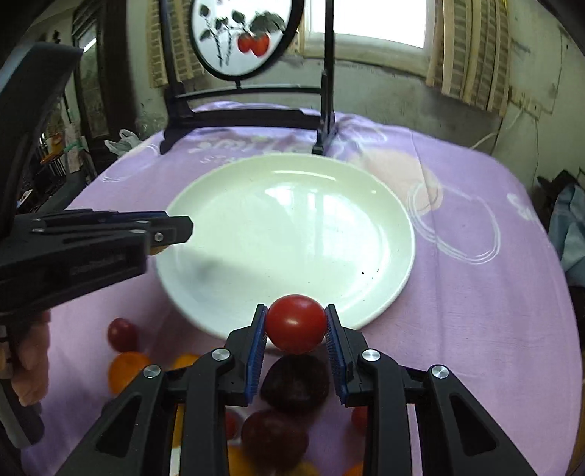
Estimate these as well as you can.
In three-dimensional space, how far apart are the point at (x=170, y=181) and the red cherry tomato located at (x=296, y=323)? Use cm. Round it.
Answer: 33 centimeters
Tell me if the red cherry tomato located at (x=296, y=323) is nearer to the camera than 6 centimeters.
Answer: no
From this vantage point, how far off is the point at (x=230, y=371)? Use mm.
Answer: 67 millimeters
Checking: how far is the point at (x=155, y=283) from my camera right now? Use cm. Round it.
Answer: 21 centimeters
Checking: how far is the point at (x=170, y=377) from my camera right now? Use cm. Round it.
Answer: 6 centimeters
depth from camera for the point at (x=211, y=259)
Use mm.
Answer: 219 millimeters
